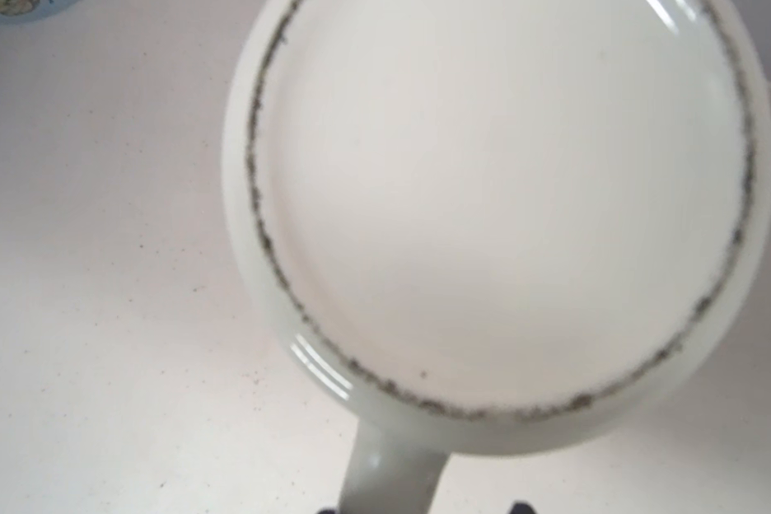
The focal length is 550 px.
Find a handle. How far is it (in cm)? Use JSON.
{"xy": [390, 479], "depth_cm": 9.0}
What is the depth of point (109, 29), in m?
0.165
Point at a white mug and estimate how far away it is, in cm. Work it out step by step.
Position in the image: (500, 156)
Endpoints: (248, 287), (766, 85)
Size in pixels = sqrt((766 - 248)^2 + (287 - 85)^2) = 556 px
Physical size ≈ 7.5 cm
Depth = focal length * physical size / size in pixels = 550 * 7.5 / 556 = 7.4 cm
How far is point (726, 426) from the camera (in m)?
0.150
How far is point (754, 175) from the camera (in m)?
0.073
